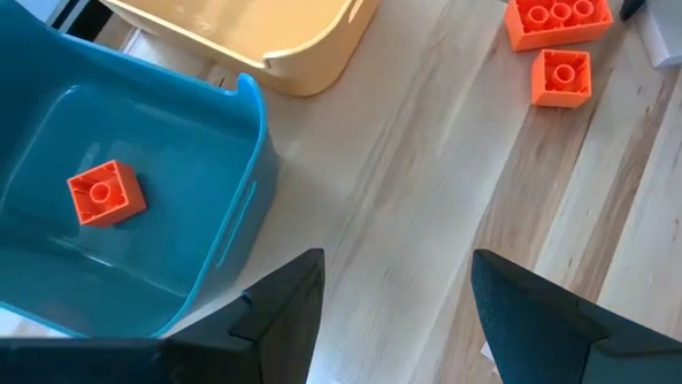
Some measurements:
What is the depth gap between the gripper fingertips and the teal bin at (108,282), along the approach direction only? Answer in cm. 10.8
If I'm looking through this camera, how far away is the small red-orange block at (106,189)? Answer in cm. 24.2
Vertical offset of the teal bin w.r.t. gripper axis, tool frame. Answer in cm. Count up as positive. -7.3
If the gripper were to line up with the small red-orange block at (106,189), would it shift left or right? left
